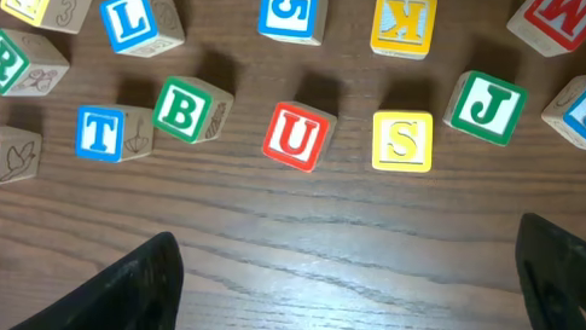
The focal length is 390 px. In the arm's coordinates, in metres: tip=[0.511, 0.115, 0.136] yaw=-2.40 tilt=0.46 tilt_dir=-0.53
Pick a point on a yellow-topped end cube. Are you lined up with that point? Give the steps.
Yellow-topped end cube: pixel (401, 127)
Where the gripper would land: (372, 177)
Error right in the image ~ 0.017 m
Error up in the image ~ 0.030 m
Image right, in the arm's axes = (cos(yaw), sin(yaw)) = (cos(-2.40), sin(-2.40)) = (-0.737, -0.675)
Image up, in the arm's axes = (-sin(yaw), cos(yaw)) = (0.675, -0.737)
Move = error right * image right + error up * image up = 0.017 * (-0.737, -0.675) + 0.030 * (0.675, -0.737) = (0.008, -0.034) m
Target = tip + move = (0.511, 0.115) + (0.008, -0.034) = (0.519, 0.081) m
Distance to move = sqrt(0.008**2 + (-0.034)**2) = 0.035 m
Lined up (within 0.02 m)? 0.035 >= 0.02, so no
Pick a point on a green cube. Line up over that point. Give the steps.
Green cube: pixel (487, 103)
Where the gripper would land: (372, 177)
Error right in the image ~ 0.058 m
Error up in the image ~ 0.043 m
Image right, in the arm's axes = (cos(yaw), sin(yaw)) = (cos(-2.40), sin(-2.40)) = (-0.737, -0.675)
Image up, in the arm's axes = (-sin(yaw), cos(yaw)) = (0.675, -0.737)
Move = error right * image right + error up * image up = 0.058 * (-0.737, -0.675) + 0.043 * (0.675, -0.737) = (-0.014, -0.071) m
Target = tip + move = (0.511, 0.115) + (-0.014, -0.071) = (0.497, 0.044) m
Distance to move = sqrt((-0.014)**2 + (-0.071)**2) = 0.072 m
Already lined up (within 0.02 m)? 0.072 >= 0.02, so no
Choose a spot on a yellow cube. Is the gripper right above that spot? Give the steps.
Yellow cube: pixel (406, 9)
Where the gripper would land: (372, 177)
Error right in the image ~ 0.019 m
Error up in the image ~ 0.090 m
Image right, in the arm's axes = (cos(yaw), sin(yaw)) = (cos(-2.40), sin(-2.40)) = (-0.737, -0.675)
Image up, in the arm's axes = (-sin(yaw), cos(yaw)) = (0.675, -0.737)
Move = error right * image right + error up * image up = 0.019 * (-0.737, -0.675) + 0.090 * (0.675, -0.737) = (0.047, -0.079) m
Target = tip + move = (0.511, 0.115) + (0.047, -0.079) = (0.558, 0.036) m
Distance to move = sqrt(0.047**2 + (-0.079)**2) = 0.092 m
Lined up (within 0.02 m)? 0.092 >= 0.02, so no
